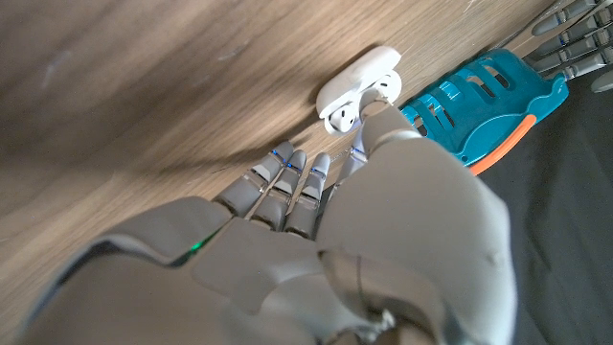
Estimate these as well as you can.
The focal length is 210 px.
Prompt: Give the depth of point (539, 184) relative to the camera. Round it.
Response: 53 cm from the camera.

Prompt: Is point (179, 48) more in the foreground than point (56, 248)? Yes or no?
Response: Yes

Prompt: How much distance separates the camera from point (516, 65)? Round it.
Response: About 26 cm.

Prompt: Would point (457, 93) be more than 60 cm from the camera in this shot? Yes or no?
Response: No

Prompt: Guess how far point (521, 52) is from the lens. Round it.
Response: It's roughly 44 cm from the lens.

Prompt: If I'm looking through this camera, how far away is point (180, 194)? Round it.
Response: Somewhere near 16 cm.

